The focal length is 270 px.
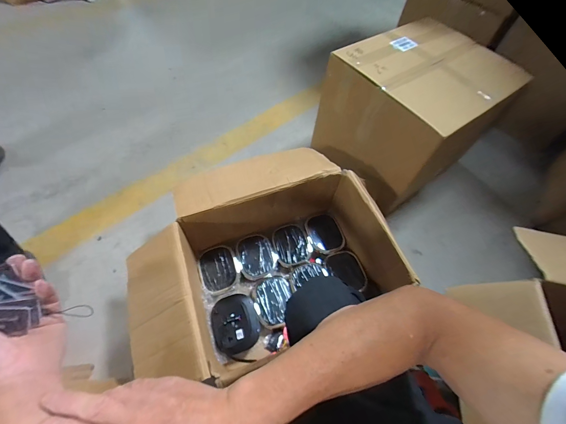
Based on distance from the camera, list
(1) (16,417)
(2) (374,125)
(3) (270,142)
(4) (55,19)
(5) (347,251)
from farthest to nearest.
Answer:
(4) (55,19) → (3) (270,142) → (5) (347,251) → (2) (374,125) → (1) (16,417)

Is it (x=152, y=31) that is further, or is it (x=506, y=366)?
(x=152, y=31)

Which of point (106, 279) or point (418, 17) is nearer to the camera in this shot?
point (106, 279)

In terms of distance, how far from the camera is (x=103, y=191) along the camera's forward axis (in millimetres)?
923

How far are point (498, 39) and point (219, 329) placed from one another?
141.4 centimetres

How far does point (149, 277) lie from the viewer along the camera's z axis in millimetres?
576

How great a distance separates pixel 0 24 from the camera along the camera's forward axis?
1101 millimetres

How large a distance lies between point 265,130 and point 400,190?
602 mm

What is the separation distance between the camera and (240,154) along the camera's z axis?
1057 mm

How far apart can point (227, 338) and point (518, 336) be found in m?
0.572

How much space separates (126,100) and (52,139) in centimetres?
35.5

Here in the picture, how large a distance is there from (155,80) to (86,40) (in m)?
0.344

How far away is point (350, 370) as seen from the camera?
27.7cm

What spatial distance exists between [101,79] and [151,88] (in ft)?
0.683

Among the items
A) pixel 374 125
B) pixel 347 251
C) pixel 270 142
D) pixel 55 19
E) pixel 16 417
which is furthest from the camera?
pixel 55 19

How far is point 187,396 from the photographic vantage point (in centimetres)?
26.4

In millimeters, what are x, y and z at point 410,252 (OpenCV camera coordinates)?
(400, 127, 841)

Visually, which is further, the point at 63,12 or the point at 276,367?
the point at 63,12

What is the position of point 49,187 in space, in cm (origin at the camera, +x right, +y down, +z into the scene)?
(-79.1, -8.2, 90.8)

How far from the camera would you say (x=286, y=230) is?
2.747 feet

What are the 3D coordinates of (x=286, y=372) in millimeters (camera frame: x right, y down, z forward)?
(3, 166, 278)

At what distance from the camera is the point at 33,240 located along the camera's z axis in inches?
31.79

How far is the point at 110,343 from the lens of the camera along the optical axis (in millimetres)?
692
